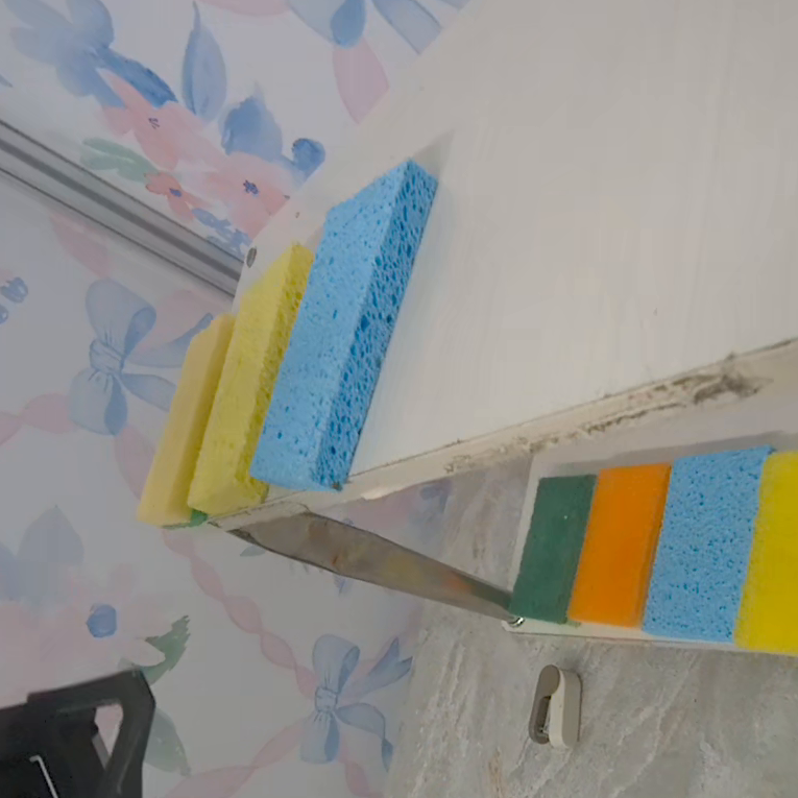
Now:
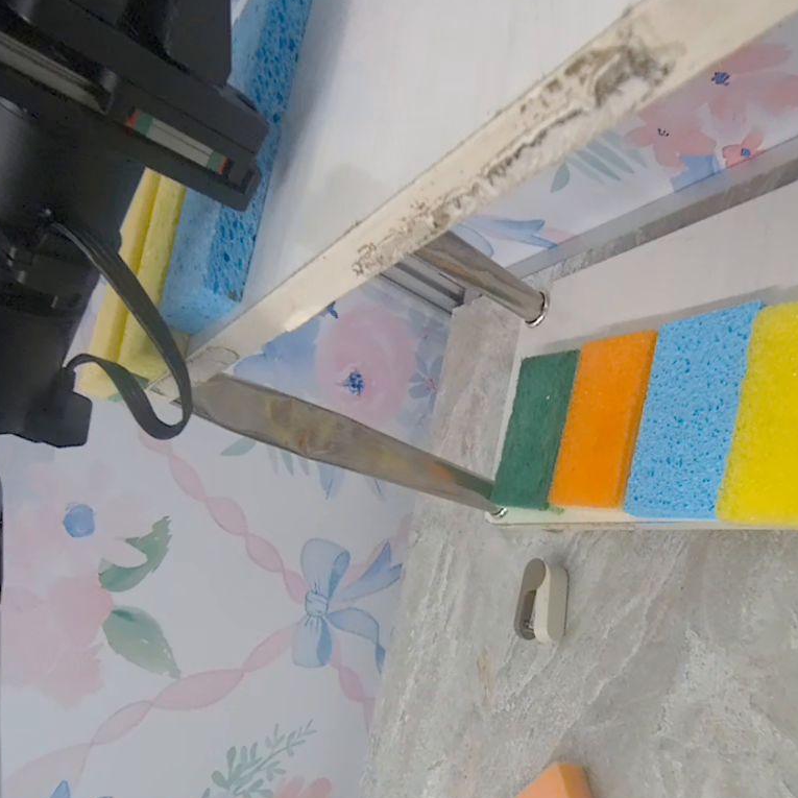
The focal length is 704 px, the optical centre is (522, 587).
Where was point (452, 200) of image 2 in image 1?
[551, 438]
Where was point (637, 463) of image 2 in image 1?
[655, 586]
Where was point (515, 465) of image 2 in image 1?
[534, 580]
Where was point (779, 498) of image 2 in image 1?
[794, 629]
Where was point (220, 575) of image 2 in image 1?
[235, 673]
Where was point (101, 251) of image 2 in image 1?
moved
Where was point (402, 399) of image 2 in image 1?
[413, 500]
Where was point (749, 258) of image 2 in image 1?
[756, 403]
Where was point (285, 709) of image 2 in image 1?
out of view
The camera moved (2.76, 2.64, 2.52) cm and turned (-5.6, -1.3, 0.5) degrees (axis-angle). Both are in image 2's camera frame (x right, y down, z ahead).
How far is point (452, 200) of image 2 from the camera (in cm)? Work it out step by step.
Match in image 1: (551, 438)
Lens distortion: small, but non-square pixels can throw off triangulation
Estimated depth ≈ 15.9 cm
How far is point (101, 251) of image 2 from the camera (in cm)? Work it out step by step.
Match in image 1: it moved, so can't triangulate
Estimated depth ≈ 21.9 cm
